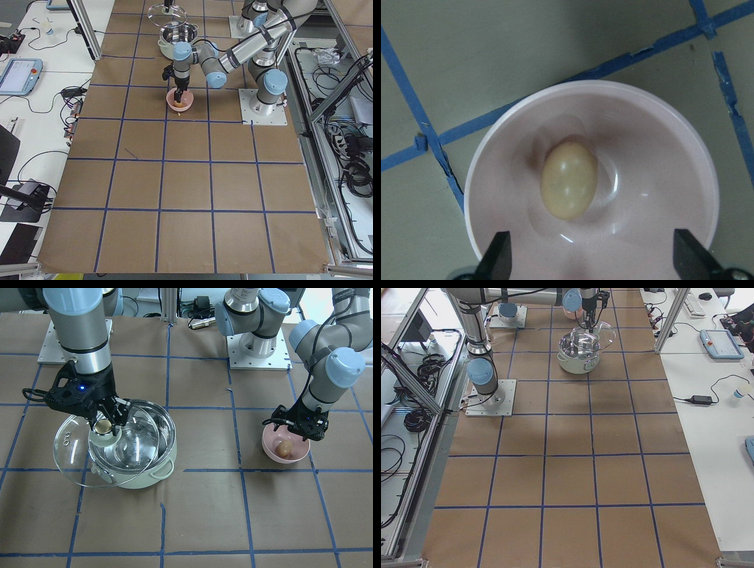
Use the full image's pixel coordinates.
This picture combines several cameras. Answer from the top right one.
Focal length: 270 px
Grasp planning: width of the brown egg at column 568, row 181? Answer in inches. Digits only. 1.6
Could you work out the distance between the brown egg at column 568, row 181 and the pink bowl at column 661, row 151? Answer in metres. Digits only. 0.072
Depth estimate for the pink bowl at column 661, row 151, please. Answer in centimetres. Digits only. 19.9
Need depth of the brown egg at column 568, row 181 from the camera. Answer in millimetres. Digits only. 192
